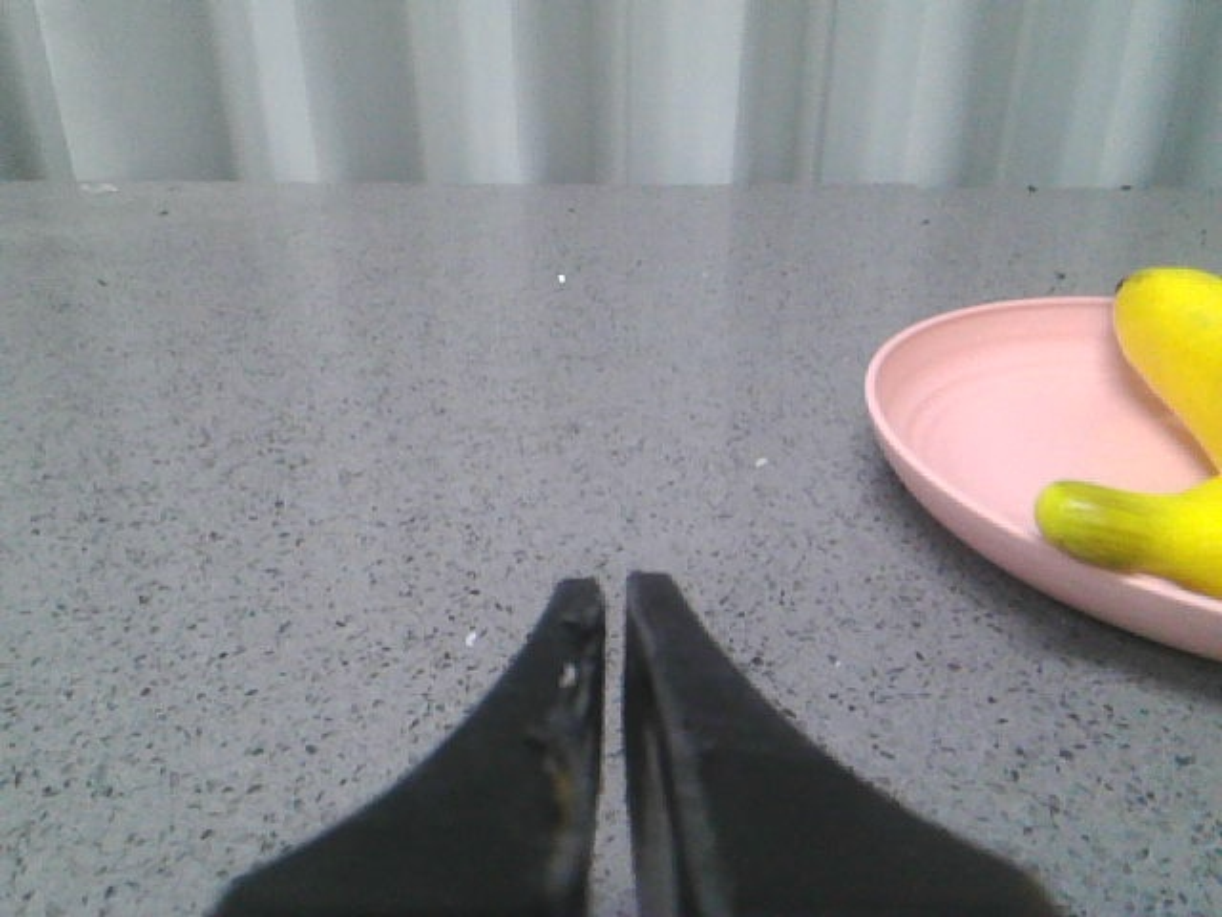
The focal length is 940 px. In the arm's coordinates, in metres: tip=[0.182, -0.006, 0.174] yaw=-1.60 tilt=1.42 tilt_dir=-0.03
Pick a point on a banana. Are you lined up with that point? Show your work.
Banana: at (1142, 530)
Where the gripper would land if lowered vertically: below the image
Gap right in the image ~ 0.117 m
Gap up in the image ~ 0.081 m
Image right, in the arm's axes = (cos(yaw), sin(yaw)) = (cos(-1.60), sin(-1.60)) = (-0.029, -1.000)
Image up, in the arm's axes = (-sin(yaw), cos(yaw)) = (1.000, -0.029)
Move = gap right * image right + gap up * image up = 0.117 * (-0.029, -1.000) + 0.081 * (1.000, -0.029) = (0.078, -0.119) m
New position = tip + move = (0.182, -0.006) + (0.078, -0.119) = (0.260, -0.125) m
Distance to move = sqrt(0.078**2 + (-0.119)**2) = 0.142 m
Lined up (within 0.02 m)? 0.142 >= 0.02, so no
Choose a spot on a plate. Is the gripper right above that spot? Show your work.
Plate: at (982, 428)
Where the gripper would land if lowered vertically: below the image
Gap right in the image ~ 0.130 m
Gap up in the image ~ 0.192 m
Image right, in the arm's axes = (cos(yaw), sin(yaw)) = (cos(-1.60), sin(-1.60)) = (-0.029, -1.000)
Image up, in the arm's axes = (-sin(yaw), cos(yaw)) = (1.000, -0.029)
Move = gap right * image right + gap up * image up = 0.130 * (-0.029, -1.000) + 0.192 * (1.000, -0.029) = (0.188, -0.136) m
New position = tip + move = (0.182, -0.006) + (0.188, -0.136) = (0.370, -0.142) m
Distance to move = sqrt(0.188**2 + (-0.136)**2) = 0.232 m
Lined up (within 0.02 m)? 0.232 >= 0.02, so no
